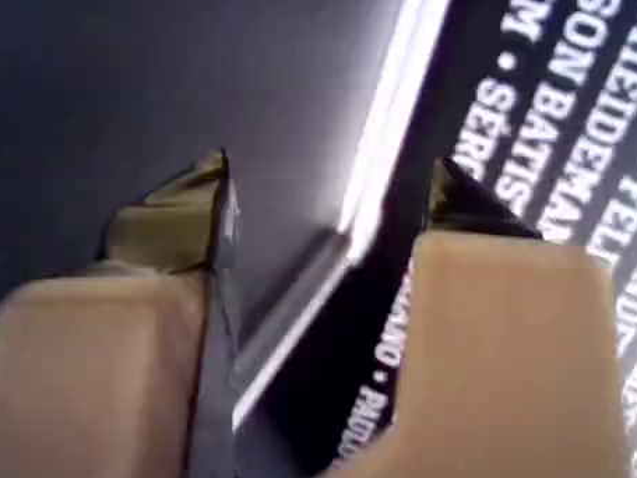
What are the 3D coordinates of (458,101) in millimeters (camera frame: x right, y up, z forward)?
(115, 113, 595)

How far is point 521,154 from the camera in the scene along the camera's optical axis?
1.952 ft

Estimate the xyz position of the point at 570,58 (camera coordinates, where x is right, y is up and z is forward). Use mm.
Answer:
(191, 137, 544)

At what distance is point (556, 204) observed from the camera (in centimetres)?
60.3

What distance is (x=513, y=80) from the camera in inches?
22.42

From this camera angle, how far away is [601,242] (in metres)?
0.602

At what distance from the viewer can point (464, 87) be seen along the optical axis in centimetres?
58.7

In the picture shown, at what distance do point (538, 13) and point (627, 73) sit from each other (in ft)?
0.262

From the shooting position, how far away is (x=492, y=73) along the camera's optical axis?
573mm

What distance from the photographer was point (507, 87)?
0.574 meters

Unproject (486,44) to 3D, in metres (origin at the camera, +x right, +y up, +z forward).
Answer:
(0.131, 0.152, 0.564)

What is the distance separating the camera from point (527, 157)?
59.5cm

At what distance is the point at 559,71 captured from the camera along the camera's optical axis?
553 mm
